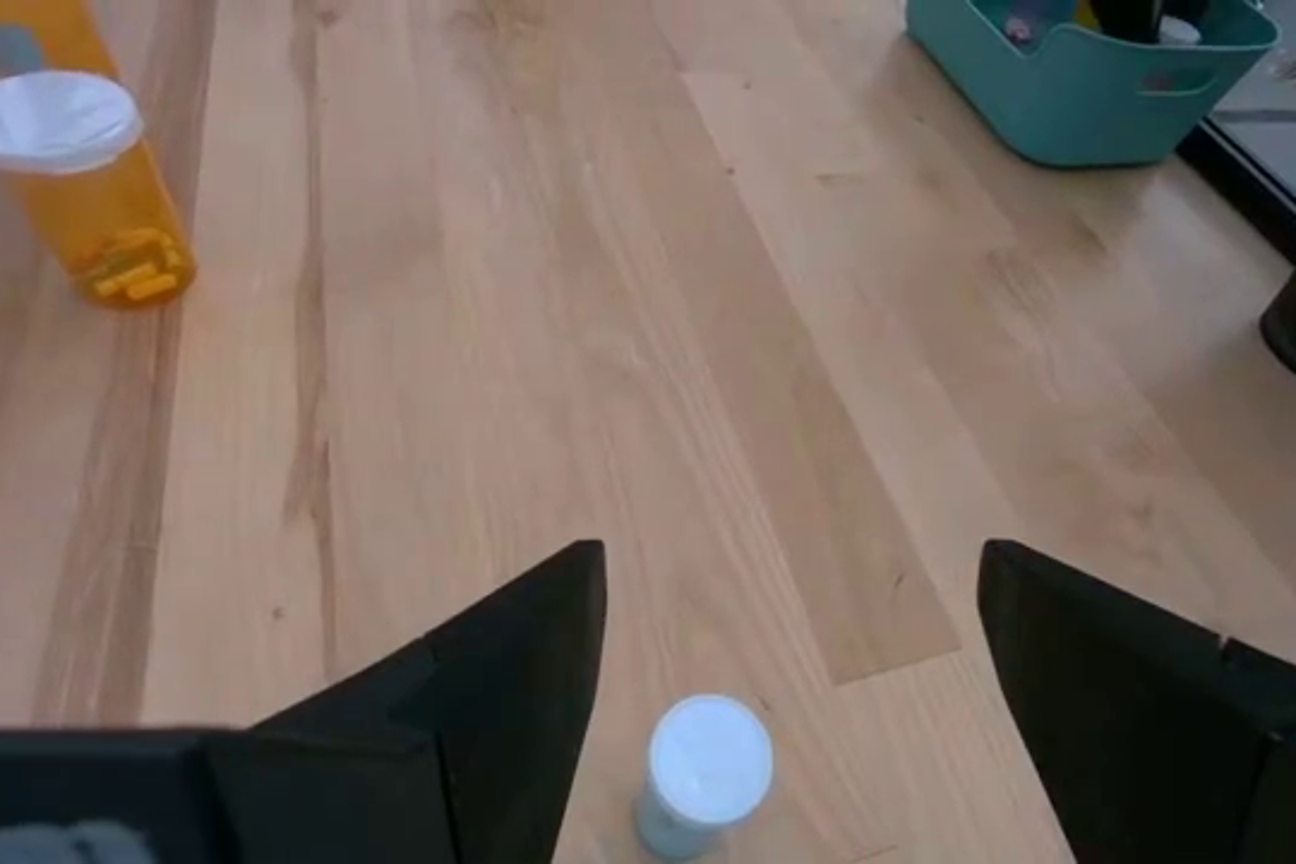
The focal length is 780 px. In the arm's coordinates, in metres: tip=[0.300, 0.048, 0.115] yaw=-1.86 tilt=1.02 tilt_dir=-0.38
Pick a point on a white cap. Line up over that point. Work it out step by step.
White cap: pixel (49, 121)
Going straight down, the gripper lands at: (722, 723)
Error right in the picture: about -0.207 m
Error up in the picture: about 0.167 m
Picture right, in the arm's axes = (cos(yaw), sin(yaw)) = (cos(-1.86), sin(-1.86)) = (-0.285, -0.958)
Picture up, in the arm's axes = (-sin(yaw), cos(yaw)) = (0.958, -0.285)
Move = error right * picture right + error up * picture up = -0.207 * (-0.285, -0.958) + 0.167 * (0.958, -0.285) = (0.219, 0.151) m
Target = tip + move = (0.300, 0.048) + (0.219, 0.151) = (0.519, 0.199) m
Length of the move = sqrt(0.219^2 + 0.151^2) = 0.266 m
Lined up already (within 0.02 m)? 0.266 >= 0.02, so no
